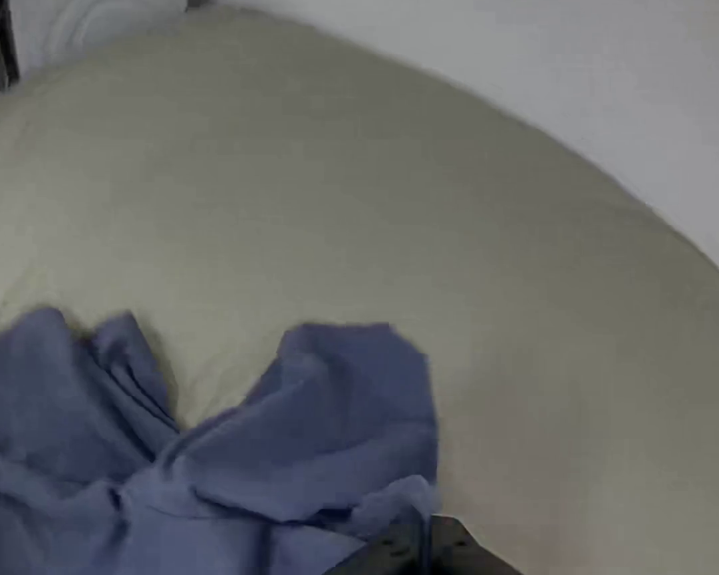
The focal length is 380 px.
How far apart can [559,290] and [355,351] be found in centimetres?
21.9

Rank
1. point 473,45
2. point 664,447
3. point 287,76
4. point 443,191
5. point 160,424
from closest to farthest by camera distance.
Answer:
point 160,424 < point 664,447 < point 443,191 < point 287,76 < point 473,45

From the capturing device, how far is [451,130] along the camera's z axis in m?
0.527

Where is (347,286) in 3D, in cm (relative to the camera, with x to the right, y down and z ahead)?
(-0.9, -0.1, 30.5)

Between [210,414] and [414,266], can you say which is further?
[414,266]

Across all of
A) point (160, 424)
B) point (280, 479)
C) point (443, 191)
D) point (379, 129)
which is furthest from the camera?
point (379, 129)

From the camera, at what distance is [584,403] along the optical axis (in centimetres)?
25.7

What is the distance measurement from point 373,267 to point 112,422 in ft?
0.756

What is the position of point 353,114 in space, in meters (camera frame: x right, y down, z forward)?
(-0.016, -0.245, 0.510)

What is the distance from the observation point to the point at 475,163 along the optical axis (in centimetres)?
46.9

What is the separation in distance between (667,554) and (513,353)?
216 mm

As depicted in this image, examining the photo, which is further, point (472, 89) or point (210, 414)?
point (472, 89)

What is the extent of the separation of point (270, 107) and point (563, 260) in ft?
1.418

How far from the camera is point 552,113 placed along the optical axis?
2.040ft

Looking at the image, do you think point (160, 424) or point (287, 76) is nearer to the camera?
point (160, 424)

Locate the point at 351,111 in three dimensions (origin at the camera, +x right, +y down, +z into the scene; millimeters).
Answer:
(-20, -252, 516)

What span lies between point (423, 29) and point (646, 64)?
0.450 metres

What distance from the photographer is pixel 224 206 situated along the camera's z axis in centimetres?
35.3

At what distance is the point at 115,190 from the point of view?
14.12 inches

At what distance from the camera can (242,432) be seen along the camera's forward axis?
19.8 cm

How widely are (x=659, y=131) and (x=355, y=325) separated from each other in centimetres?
63.7

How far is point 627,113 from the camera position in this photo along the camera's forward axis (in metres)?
0.521

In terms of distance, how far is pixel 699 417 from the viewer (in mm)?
256
